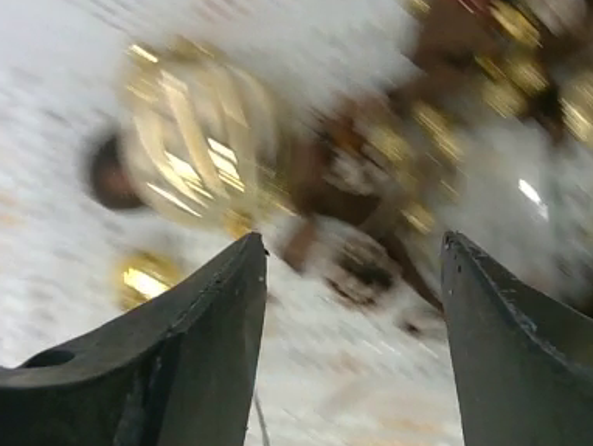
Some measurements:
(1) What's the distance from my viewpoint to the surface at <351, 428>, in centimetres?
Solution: approximately 31.8 cm
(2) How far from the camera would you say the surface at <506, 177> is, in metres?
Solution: approximately 0.261 m
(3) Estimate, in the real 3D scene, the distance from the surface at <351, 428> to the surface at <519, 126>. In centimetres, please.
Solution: approximately 17.3 cm
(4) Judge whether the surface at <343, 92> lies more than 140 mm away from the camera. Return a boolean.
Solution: true
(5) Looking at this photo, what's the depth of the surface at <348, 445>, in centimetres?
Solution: approximately 32.1 cm
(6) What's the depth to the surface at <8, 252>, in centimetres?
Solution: approximately 43.4 cm
